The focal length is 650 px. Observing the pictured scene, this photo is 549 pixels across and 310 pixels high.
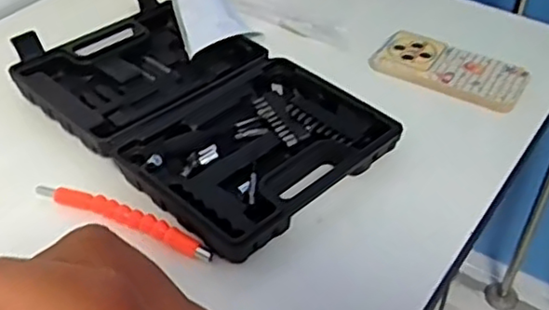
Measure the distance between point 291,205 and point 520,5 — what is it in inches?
23.18

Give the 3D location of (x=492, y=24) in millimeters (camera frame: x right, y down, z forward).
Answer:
(284, -169, 847)

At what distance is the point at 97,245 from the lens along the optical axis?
15.9cm

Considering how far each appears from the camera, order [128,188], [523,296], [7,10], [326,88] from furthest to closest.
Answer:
[523,296] > [7,10] > [326,88] > [128,188]

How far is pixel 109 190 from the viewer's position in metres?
0.57

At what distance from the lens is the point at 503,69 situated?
28.21 inches

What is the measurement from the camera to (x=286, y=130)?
1.950 ft

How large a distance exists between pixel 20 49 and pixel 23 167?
0.505 ft

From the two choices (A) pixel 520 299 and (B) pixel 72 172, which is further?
(A) pixel 520 299

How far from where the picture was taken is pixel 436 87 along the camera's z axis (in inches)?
27.13

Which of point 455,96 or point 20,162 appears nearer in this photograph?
point 20,162

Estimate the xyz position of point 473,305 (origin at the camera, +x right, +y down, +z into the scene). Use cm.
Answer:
(39.2, 29.7, 126.5)

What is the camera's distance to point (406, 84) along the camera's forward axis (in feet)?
2.30

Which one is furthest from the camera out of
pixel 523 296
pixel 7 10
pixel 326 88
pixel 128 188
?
pixel 523 296

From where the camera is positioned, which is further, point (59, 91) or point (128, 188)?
point (59, 91)

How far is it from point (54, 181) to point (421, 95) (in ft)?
1.25

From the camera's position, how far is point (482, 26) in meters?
0.86

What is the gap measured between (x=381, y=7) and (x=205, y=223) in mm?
553

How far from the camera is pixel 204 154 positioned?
0.59 metres

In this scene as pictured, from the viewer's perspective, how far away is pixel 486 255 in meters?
1.34

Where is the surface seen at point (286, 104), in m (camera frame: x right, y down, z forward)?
(0.011, -0.046, 0.606)

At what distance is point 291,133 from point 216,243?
0.445 ft

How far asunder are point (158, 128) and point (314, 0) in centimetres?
50.0
